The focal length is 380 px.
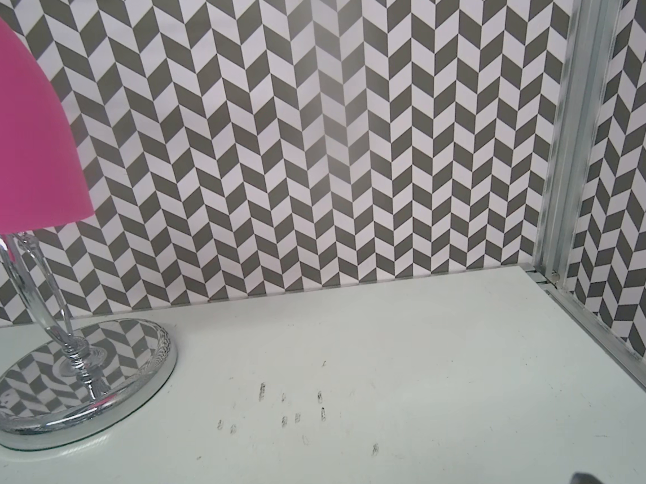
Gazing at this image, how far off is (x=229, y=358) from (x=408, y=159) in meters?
0.278

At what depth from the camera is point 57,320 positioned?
31.4cm

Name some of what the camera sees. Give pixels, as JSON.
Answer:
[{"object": "chrome wire rack", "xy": [79, 390]}]

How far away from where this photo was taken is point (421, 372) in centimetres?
31.2

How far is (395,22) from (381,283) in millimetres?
256

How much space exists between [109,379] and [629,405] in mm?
415

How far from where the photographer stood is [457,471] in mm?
229

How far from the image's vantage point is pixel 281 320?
0.410m

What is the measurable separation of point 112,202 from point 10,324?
8.15 inches

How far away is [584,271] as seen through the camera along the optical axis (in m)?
0.421

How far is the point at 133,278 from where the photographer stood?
473 mm

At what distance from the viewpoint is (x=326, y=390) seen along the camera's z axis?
306mm

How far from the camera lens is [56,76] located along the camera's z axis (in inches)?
16.10

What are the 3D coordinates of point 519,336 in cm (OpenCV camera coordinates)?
(18.9, 8.5, 34.5)

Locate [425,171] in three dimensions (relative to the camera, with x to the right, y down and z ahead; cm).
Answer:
(12.0, -7.4, 44.0)

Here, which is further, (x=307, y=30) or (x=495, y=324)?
(x=307, y=30)

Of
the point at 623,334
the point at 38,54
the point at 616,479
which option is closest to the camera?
the point at 616,479

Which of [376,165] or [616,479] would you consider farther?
[376,165]
